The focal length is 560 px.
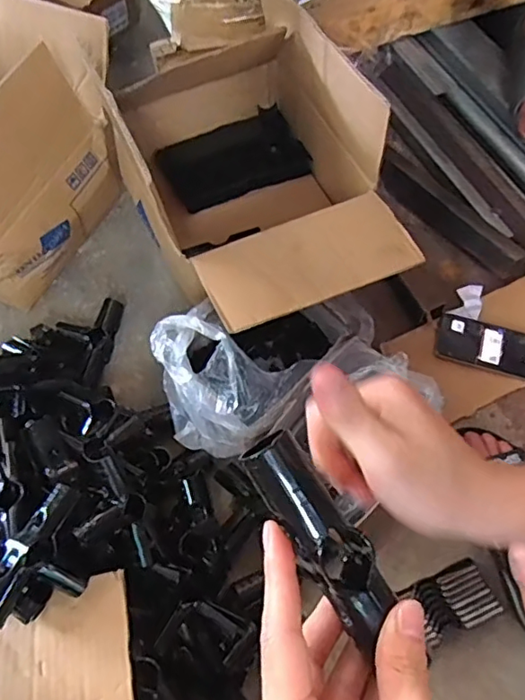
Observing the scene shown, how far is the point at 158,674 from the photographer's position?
541 millimetres

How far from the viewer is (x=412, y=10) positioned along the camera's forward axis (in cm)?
96.8

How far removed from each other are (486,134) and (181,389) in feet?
2.186

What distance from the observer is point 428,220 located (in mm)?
903

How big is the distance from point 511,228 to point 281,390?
48.0 centimetres

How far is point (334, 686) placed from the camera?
271 mm

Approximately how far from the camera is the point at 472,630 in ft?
2.076

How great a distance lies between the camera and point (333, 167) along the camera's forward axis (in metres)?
0.878

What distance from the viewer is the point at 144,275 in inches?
35.26

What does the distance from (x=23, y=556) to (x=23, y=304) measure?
45.4cm

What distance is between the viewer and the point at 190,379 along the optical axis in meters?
0.674

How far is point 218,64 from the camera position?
0.834 m

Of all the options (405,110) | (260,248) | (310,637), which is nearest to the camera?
(310,637)

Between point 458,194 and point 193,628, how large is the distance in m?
0.744

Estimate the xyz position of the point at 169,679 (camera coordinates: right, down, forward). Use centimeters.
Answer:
(-9.5, 33.5, 57.2)

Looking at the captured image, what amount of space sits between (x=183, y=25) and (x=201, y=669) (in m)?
0.873

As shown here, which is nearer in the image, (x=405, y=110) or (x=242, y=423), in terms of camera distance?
(x=242, y=423)

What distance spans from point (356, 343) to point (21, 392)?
1.416ft

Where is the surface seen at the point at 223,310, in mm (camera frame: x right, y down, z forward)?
(-47, -47, 671)

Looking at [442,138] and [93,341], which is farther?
[442,138]

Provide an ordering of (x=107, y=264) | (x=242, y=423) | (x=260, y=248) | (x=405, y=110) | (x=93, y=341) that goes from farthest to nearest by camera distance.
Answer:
(x=405, y=110) → (x=107, y=264) → (x=93, y=341) → (x=260, y=248) → (x=242, y=423)

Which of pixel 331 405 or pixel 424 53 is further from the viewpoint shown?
pixel 424 53

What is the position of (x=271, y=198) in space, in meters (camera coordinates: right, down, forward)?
(0.015, -0.248, 0.926)
